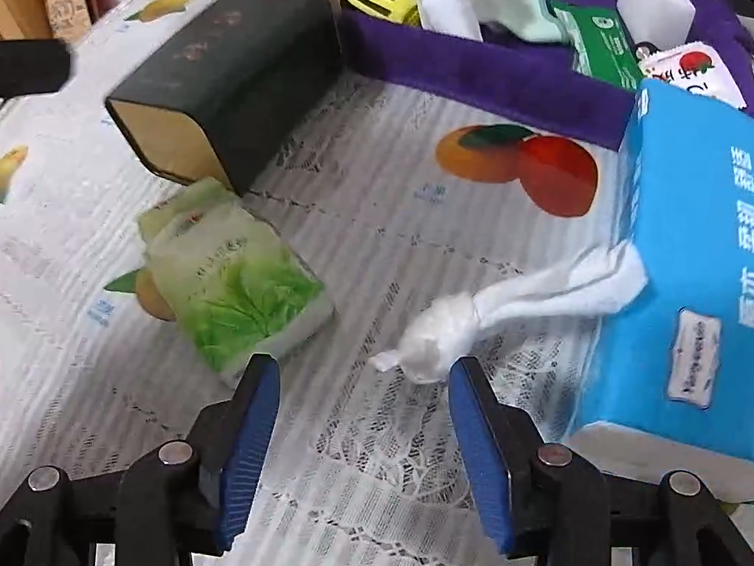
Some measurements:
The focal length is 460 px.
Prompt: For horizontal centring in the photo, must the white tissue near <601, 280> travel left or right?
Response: left

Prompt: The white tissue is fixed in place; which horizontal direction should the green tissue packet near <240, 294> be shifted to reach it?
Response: right

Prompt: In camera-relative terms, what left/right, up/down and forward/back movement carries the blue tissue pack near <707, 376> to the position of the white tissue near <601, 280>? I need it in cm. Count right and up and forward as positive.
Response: -2.5, 2.6, 2.3

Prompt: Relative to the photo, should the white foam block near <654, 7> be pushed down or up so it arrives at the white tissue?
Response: down

